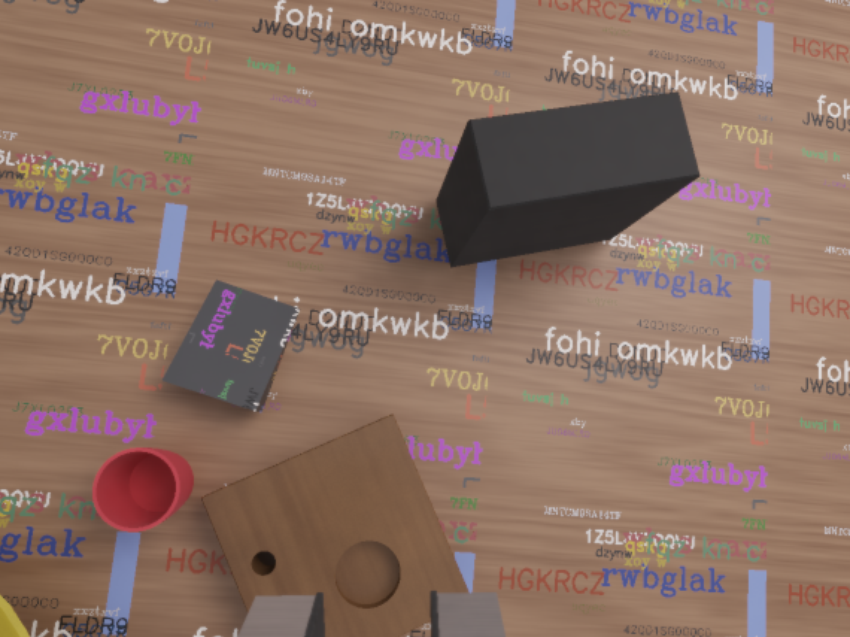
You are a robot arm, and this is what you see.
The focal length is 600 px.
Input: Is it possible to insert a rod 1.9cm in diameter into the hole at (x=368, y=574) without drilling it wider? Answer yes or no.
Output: yes
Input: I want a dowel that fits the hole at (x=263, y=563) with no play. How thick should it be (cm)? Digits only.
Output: 1.1
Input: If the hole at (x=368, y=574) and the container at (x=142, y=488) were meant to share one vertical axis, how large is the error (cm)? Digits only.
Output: 10.6
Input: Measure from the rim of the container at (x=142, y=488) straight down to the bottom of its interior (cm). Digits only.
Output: 3.3
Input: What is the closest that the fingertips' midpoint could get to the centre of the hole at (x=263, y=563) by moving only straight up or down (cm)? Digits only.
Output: 4.6
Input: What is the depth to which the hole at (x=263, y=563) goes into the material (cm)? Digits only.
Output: 2.0
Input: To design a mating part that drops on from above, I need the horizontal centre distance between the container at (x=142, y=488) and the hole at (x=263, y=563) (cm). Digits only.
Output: 6.2
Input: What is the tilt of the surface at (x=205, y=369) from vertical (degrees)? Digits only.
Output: 69
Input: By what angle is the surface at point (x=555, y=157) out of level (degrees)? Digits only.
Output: 0
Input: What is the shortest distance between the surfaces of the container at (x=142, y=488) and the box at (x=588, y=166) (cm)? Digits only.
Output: 16.1
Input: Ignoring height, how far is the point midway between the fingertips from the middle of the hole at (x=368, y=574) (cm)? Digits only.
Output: 2.3
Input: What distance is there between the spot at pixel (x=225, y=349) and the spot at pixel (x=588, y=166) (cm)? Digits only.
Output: 18.2
